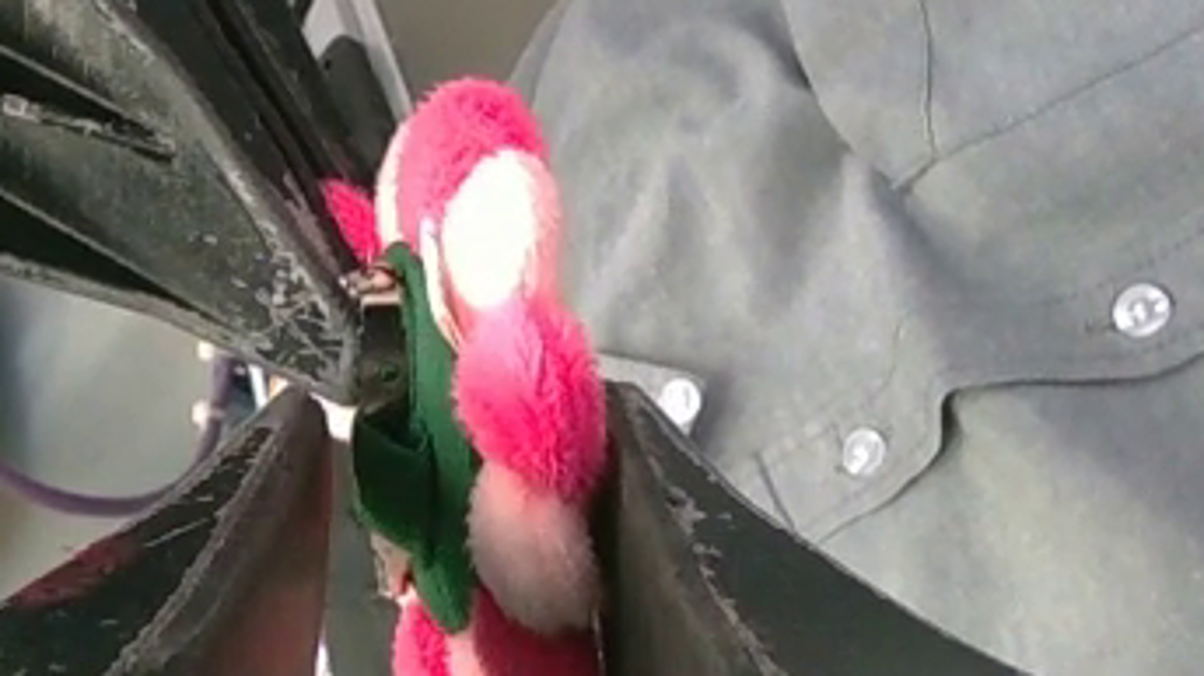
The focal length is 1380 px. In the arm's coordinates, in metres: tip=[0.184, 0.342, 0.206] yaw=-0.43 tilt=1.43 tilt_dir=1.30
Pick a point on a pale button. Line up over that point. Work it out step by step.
Pale button: at (1142, 309)
Going straight down, the gripper lands at: (458, 411)
Gap right in the image: about 0.006 m
Gap up in the image: about 0.066 m
Image right, in the arm's axes = (cos(yaw), sin(yaw)) = (cos(-0.43), sin(-0.43)) = (0.909, -0.417)
Image up, in the arm's axes = (-sin(yaw), cos(yaw)) = (0.417, 0.909)
Move = gap right * image right + gap up * image up = 0.006 * (0.909, -0.417) + 0.066 * (0.417, 0.909) = (0.033, 0.057) m
Target = tip + move = (0.184, 0.342) + (0.033, 0.057) = (0.217, 0.399) m
Length of the move = sqrt(0.033^2 + 0.057^2) = 0.066 m
Already lined up (within 0.02 m)? 0.066 >= 0.02, so no
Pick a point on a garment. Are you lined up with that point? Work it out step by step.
Garment: at (1072, 82)
Going straight down, the gripper lands at: (458, 411)
Gap right in the image: about 0.005 m
Gap up in the image: about 0.120 m
Image right, in the arm's axes = (cos(yaw), sin(yaw)) = (cos(-0.43), sin(-0.43)) = (0.909, -0.417)
Image up, in the arm's axes = (-sin(yaw), cos(yaw)) = (0.417, 0.909)
Move = gap right * image right + gap up * image up = 0.005 * (0.909, -0.417) + 0.120 * (0.417, 0.909) = (0.055, 0.107) m
Target = tip + move = (0.184, 0.342) + (0.055, 0.107) = (0.239, 0.449) m
Length of the move = sqrt(0.055^2 + 0.107^2) = 0.120 m
Lined up (within 0.02 m)? 0.120 >= 0.02, so no
